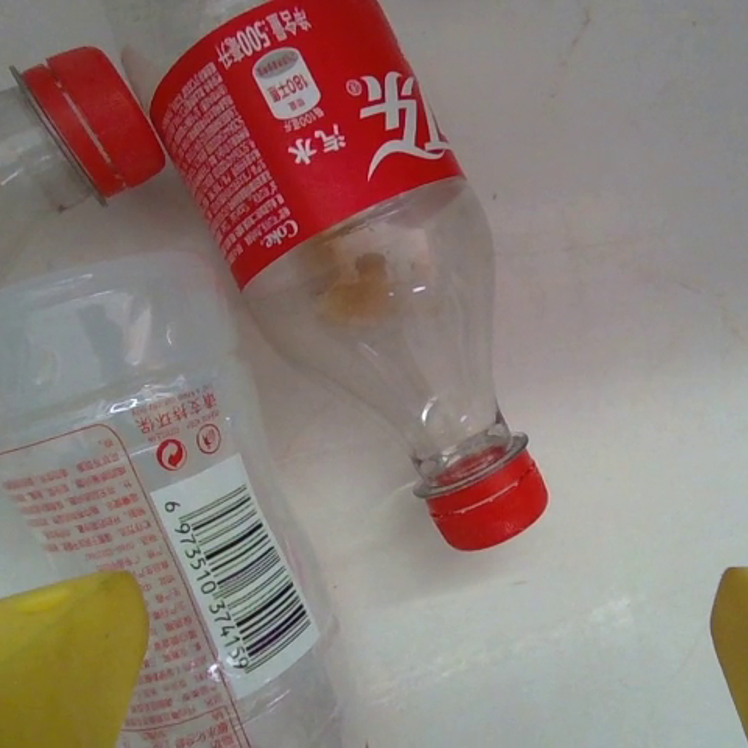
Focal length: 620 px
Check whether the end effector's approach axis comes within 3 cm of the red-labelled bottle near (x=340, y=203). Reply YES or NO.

NO

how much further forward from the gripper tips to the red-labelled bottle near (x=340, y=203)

5.9 cm

